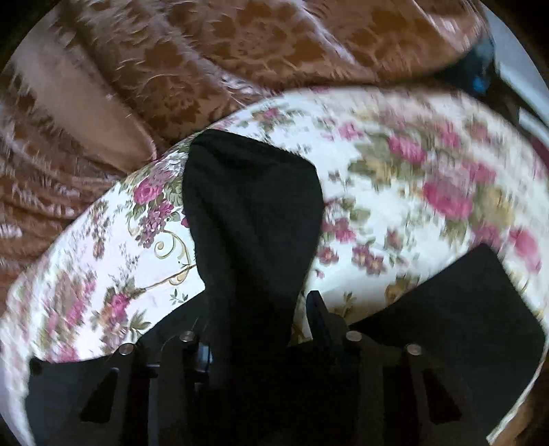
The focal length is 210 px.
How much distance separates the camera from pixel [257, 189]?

8.2 inches

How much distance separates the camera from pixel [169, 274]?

7.6 inches

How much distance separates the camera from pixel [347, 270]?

6.1 inches

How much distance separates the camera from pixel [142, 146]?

11.3 inches

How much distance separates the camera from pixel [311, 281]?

6.3 inches

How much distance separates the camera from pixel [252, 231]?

7.2 inches

